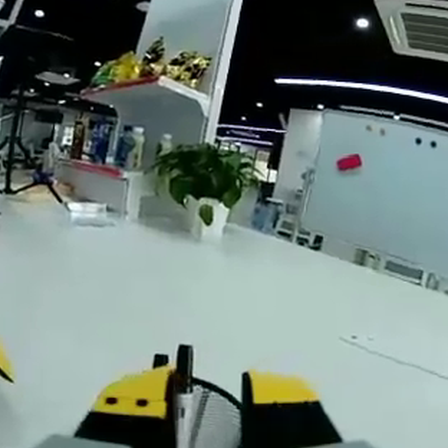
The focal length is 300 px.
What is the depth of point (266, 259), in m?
0.869
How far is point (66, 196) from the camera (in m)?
1.219
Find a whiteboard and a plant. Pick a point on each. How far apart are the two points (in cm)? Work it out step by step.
Whiteboard: pixel (420, 200), depth ≈ 104.6 cm
Plant: pixel (200, 171), depth ≈ 91.1 cm
Difference in the image plane ≈ 90.0 cm
Depth difference = 104.6 - 91.1 = 13.5 cm
Straight-line distance = √(difference in the image plane² + depth difference²) = √(90.0² + 13.5²) = 91.0 cm
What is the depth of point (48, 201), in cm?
108.9
